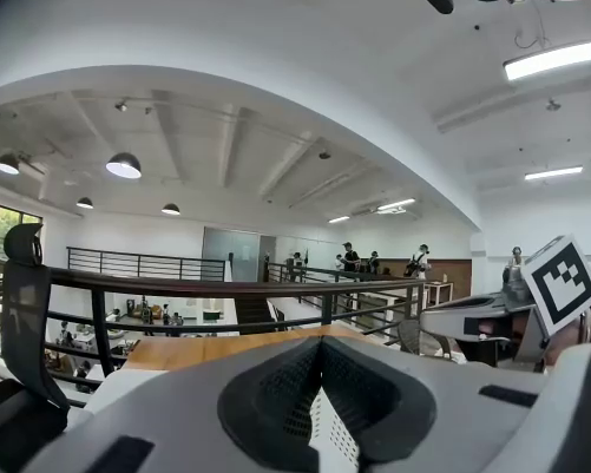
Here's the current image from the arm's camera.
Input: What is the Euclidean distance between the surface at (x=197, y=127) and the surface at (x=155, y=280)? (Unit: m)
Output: 4.00
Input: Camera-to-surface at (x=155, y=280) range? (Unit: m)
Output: 0.74
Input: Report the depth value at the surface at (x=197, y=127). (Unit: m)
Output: 3.42
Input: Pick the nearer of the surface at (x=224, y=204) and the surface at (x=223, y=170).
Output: surface at (x=223, y=170)
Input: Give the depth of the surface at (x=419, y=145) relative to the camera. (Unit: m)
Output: 1.82
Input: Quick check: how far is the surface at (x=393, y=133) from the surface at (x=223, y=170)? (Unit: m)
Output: 4.78
